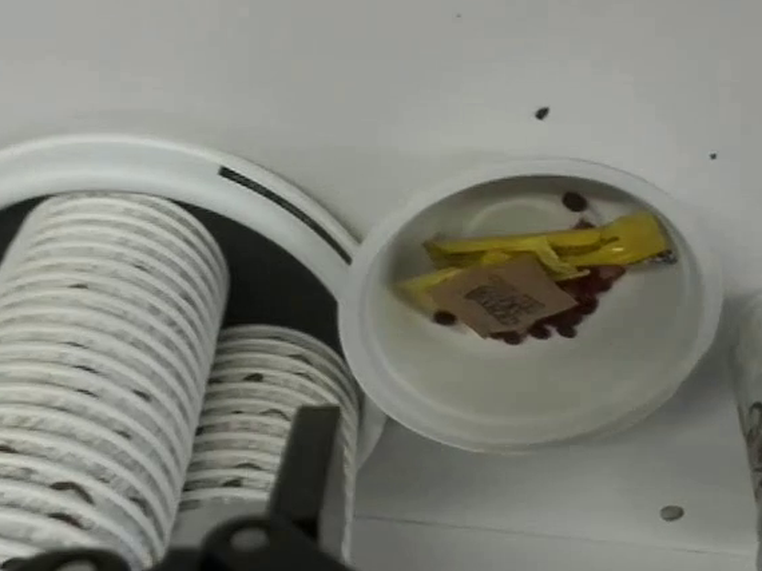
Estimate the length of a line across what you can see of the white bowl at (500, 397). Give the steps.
Real size ≈ 15.9 cm
Opposite edges: (342, 342), (718, 266)
Apparent size = √((718 − 342)² + (342 − 266)²) = 384 px
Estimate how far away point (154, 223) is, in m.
0.380
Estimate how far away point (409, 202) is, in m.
0.383
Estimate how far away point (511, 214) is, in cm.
42.9
